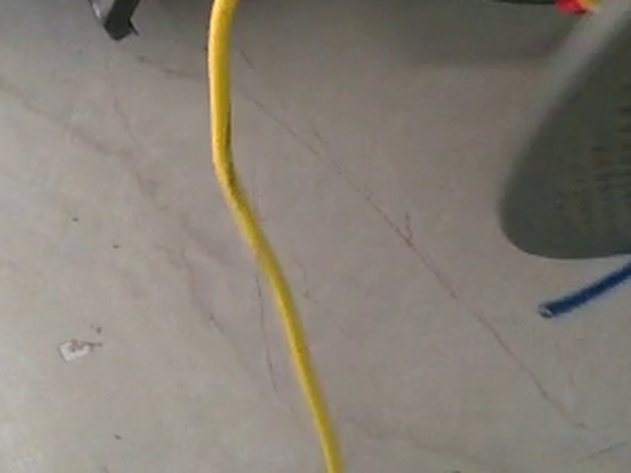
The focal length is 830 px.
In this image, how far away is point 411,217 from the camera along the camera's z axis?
215 mm

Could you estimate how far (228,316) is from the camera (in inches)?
8.49

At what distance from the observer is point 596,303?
20.9 centimetres

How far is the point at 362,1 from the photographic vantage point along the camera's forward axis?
8.77 inches

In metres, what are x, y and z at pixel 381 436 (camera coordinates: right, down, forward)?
(0.016, 0.050, 0.209)

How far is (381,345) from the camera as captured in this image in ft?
0.69

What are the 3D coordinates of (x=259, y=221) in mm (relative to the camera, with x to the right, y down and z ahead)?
(-15, -4, 218)

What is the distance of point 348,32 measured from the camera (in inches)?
8.75

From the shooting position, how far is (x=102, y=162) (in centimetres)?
22.3

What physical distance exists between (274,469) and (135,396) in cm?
4.1

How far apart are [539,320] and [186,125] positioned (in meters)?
0.10

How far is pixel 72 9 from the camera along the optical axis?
0.752 feet

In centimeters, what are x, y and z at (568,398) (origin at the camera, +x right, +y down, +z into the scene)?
(6.1, 3.9, 20.7)

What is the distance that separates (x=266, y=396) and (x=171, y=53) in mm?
96

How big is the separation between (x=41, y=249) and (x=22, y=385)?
0.04 m

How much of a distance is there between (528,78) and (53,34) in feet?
0.43

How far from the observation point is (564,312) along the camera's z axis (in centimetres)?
21.0

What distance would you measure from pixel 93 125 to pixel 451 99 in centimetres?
9.7
